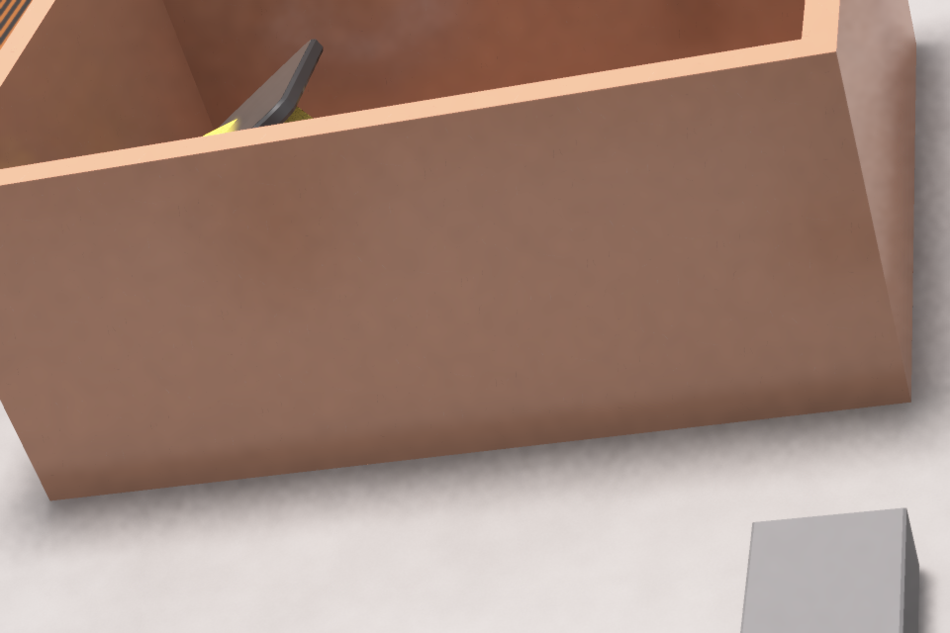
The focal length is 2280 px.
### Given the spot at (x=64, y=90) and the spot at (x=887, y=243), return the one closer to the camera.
spot at (x=887, y=243)

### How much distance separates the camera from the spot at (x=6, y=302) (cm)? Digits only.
99.4

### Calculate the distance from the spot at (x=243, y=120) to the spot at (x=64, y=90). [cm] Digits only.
8.9

